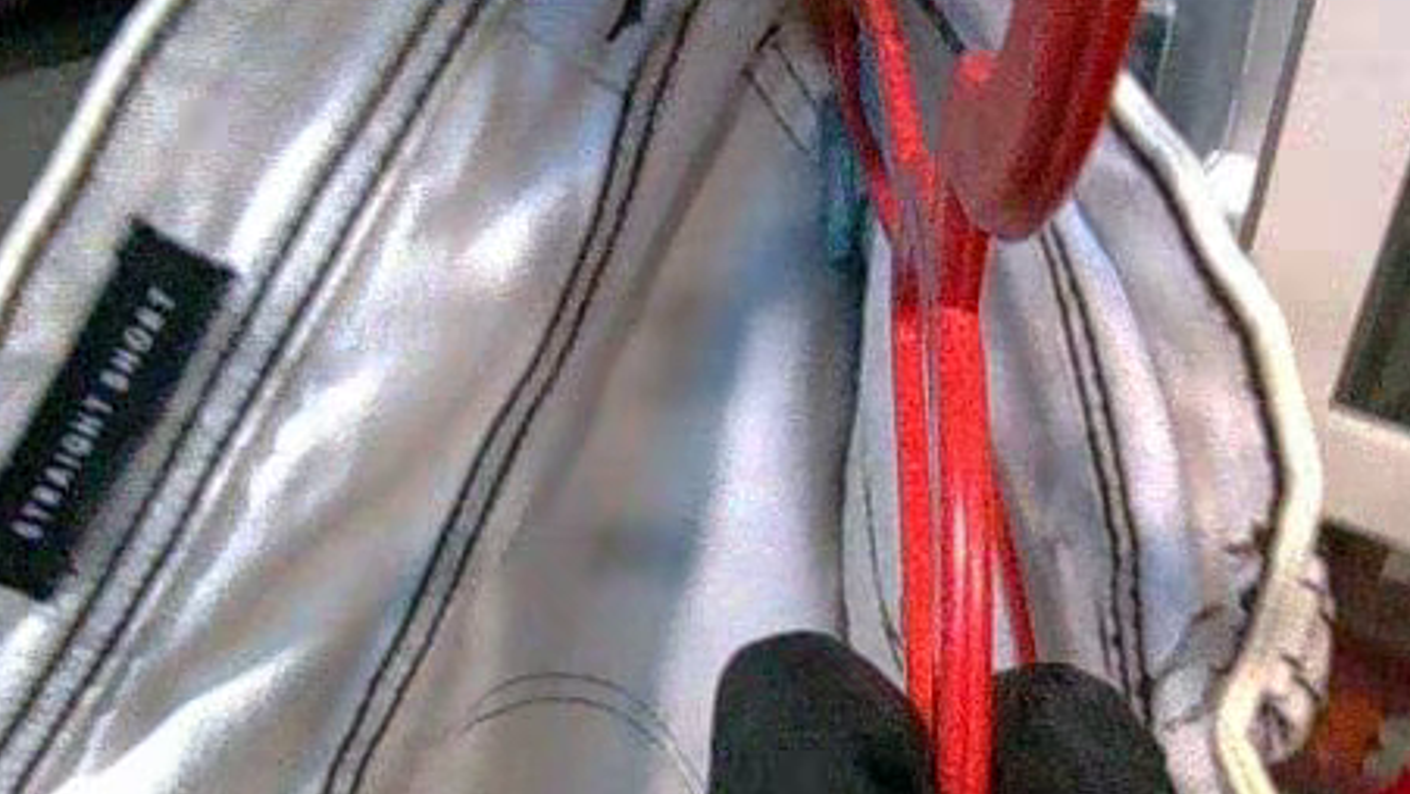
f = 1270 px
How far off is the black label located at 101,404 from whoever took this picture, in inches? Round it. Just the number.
6
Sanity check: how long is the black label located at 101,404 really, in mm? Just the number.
43
